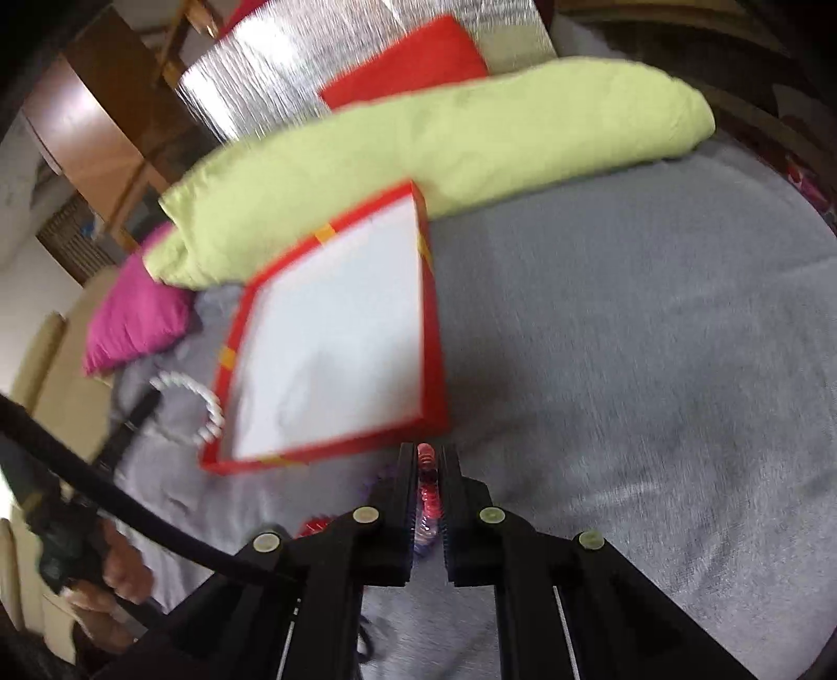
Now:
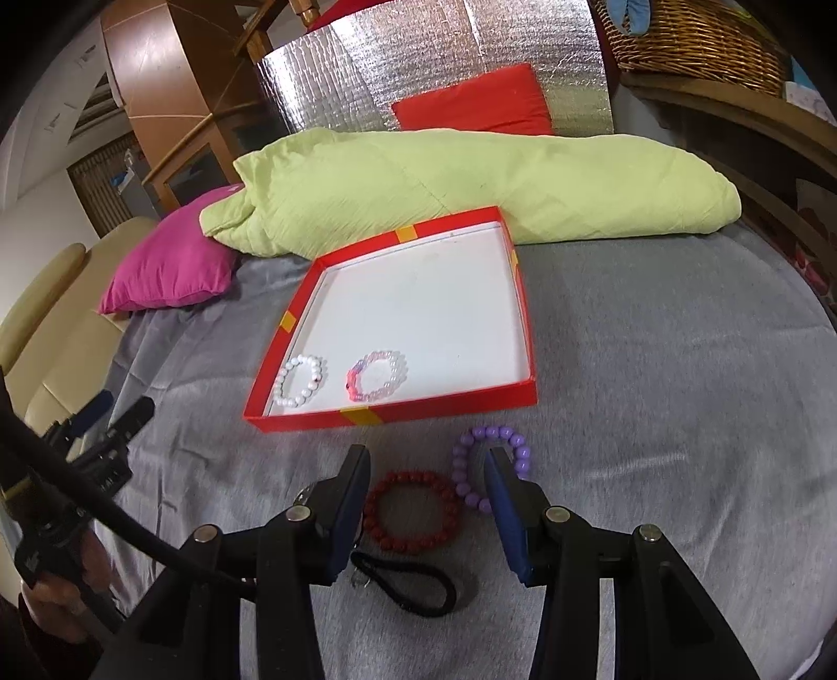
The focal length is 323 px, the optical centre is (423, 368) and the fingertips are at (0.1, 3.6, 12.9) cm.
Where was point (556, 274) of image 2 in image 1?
[485, 246]
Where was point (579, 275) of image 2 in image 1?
[514, 241]
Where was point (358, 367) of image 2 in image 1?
[285, 399]
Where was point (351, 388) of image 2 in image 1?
[281, 423]
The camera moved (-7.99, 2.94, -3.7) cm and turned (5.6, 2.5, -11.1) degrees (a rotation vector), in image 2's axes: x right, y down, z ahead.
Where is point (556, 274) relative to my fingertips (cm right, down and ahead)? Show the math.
Match in image 1: (485, 246)
Lens distortion: too large to triangulate
Estimated depth ≈ 30.6 cm
Right of the camera ≈ 13.8 cm
Down from the camera ≈ -9.9 cm
Offset = (right, down, depth) − fingertips = (13.8, -9.9, 30.6) − (0.1, 3.6, 12.9) = (13.7, -13.5, 17.7) cm
Between the fingers? no
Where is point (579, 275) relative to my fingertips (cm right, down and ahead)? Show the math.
Match in image 1: (514, 241)
Lens distortion: too large to triangulate
Estimated depth ≈ 29.5 cm
Right of the camera ≈ 16.1 cm
Down from the camera ≈ -9.7 cm
Offset = (right, down, depth) − fingertips = (16.1, -9.7, 29.5) − (0.1, 3.6, 12.9) = (16.0, -13.3, 16.6) cm
Between the fingers? no
